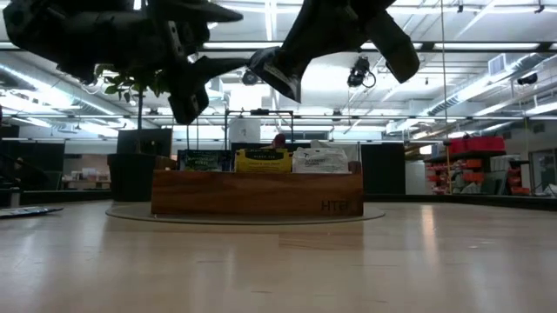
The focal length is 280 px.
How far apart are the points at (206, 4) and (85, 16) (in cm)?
14.2
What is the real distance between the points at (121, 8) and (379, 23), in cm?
29.9
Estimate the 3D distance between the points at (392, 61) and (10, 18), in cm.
39.5
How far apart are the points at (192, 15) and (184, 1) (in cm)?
3.4
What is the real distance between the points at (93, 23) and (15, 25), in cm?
9.4
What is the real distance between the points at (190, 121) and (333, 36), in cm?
18.2
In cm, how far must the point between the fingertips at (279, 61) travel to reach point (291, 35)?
2.9
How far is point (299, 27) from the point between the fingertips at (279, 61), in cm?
3.9
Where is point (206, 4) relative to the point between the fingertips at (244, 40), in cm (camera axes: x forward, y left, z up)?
-1.3, 3.3, 2.8
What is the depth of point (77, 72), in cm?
32.7
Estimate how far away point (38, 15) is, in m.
0.30
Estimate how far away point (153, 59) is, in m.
0.29
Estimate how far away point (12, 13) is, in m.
0.31
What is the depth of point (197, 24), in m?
0.35
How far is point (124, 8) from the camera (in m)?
0.34
